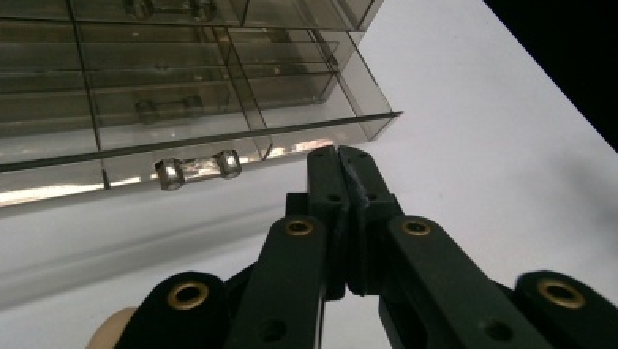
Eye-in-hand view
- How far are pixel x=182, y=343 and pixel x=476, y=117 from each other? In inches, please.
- Roughly 13.5 inches in a straight line.
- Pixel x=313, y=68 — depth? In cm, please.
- Around 22.3 centimeters.
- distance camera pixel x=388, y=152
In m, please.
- Around 0.262 meters.
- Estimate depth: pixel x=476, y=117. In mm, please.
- Roughly 330 millimeters from the viewpoint.
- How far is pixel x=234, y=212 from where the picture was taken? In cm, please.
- It's roughly 19.5 centimeters from the lens.
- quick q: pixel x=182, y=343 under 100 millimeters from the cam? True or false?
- true
